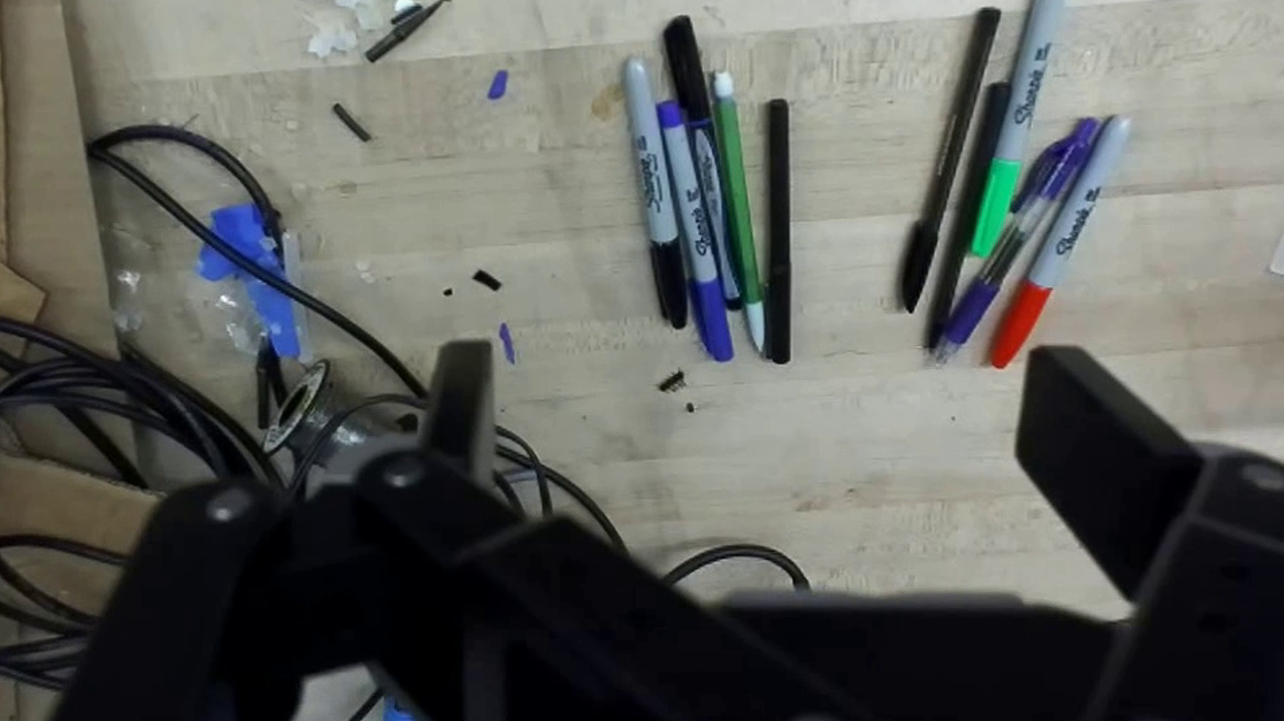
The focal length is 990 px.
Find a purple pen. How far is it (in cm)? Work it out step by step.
Location: (1057, 165)
Endpoints: (935, 353), (1088, 118)
Apparent size = √((1088 - 935)² + (353 - 118)²) = 280 px
Physical size ≈ 13.2 cm
Distance = focal length × physical size / apparent size = 990 × 13.2 / 280 = 46.7 cm
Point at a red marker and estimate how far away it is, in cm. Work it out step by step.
Location: (1038, 283)
Endpoints: (995, 367), (1126, 118)
Apparent size = √((1126 - 995)² + (367 - 118)²) = 281 px
Physical size ≈ 13.3 cm
Distance = focal length × physical size / apparent size = 990 × 13.3 / 281 = 46.9 cm
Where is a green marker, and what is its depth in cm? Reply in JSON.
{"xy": [728, 138], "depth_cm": 43.5}
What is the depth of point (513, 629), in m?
0.089
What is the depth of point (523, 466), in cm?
52.8
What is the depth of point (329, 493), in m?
0.117
